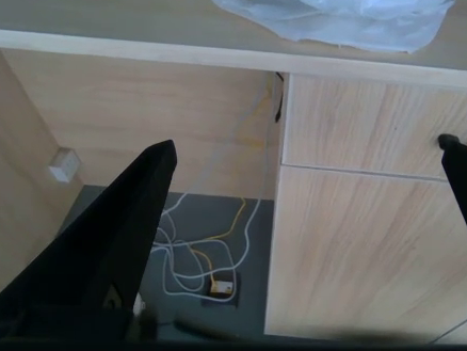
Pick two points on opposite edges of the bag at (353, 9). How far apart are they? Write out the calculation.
Real span: about 20.0 cm
Endpoints: (226, 9), (447, 9)
Span in pixels = 447 - 226 = 221 px
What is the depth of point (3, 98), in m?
0.867
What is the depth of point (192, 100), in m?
0.922
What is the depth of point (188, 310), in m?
1.021
